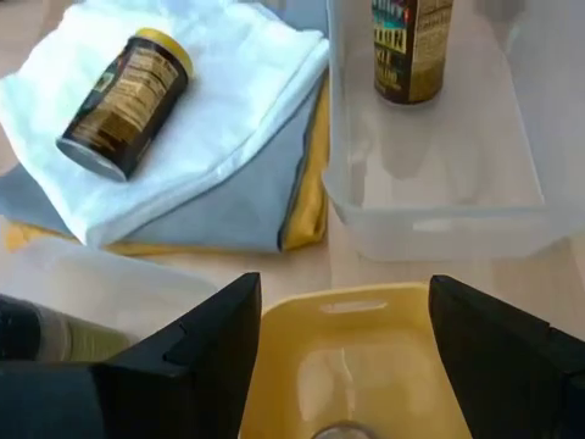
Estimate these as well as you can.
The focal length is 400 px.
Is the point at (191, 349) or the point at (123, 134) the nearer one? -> the point at (191, 349)
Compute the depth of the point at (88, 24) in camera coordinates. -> roughly 35.5cm
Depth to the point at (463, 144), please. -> roughly 26.6cm
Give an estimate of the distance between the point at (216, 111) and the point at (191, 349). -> roughly 26.2cm
